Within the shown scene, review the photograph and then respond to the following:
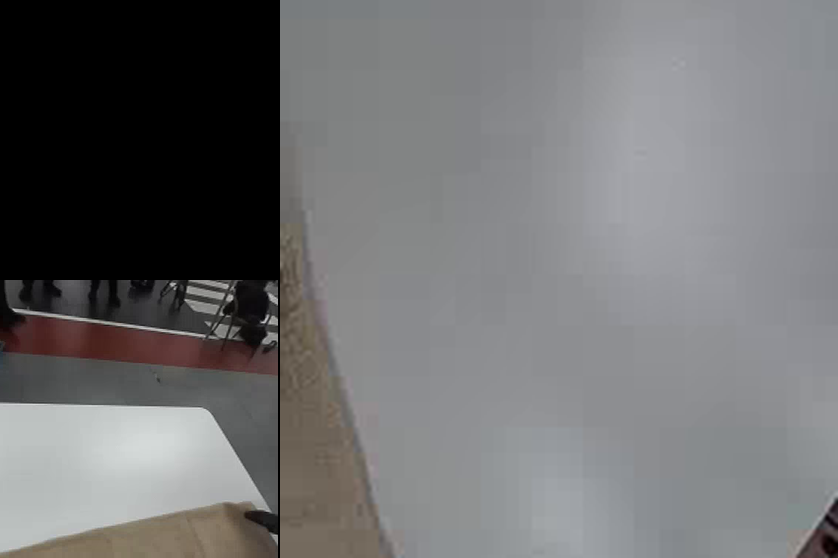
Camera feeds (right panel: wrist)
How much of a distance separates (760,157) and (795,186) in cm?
3.5

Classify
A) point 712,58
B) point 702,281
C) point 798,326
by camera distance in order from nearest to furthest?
point 712,58 → point 702,281 → point 798,326

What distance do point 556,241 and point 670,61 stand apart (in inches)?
3.16

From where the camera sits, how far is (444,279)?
0.875 ft

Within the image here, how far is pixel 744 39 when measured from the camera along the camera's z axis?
26.1 centimetres

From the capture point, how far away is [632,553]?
1.783 feet

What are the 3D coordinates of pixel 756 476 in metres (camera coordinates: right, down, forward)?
(0.143, 0.146, 0.550)

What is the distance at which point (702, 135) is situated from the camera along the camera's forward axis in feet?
0.929

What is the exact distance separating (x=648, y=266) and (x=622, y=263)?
16 millimetres

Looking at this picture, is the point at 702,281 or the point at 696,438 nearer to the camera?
the point at 702,281

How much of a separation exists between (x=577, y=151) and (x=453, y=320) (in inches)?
3.39

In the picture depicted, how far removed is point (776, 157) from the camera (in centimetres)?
31.4

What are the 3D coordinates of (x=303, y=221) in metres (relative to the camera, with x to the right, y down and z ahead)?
(-0.085, -0.019, 0.219)

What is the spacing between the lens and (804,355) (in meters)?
0.454

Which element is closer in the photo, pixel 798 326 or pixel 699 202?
pixel 699 202

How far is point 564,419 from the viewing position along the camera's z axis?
1.231 feet

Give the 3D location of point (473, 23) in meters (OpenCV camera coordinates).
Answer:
(-0.026, -0.077, 0.204)

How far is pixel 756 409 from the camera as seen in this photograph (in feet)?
1.551

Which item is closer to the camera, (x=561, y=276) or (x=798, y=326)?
(x=561, y=276)

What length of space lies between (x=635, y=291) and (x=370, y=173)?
15.1cm

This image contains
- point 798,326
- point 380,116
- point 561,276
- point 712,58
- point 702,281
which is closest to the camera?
point 380,116

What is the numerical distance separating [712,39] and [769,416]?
304mm

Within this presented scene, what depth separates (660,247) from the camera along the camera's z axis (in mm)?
317
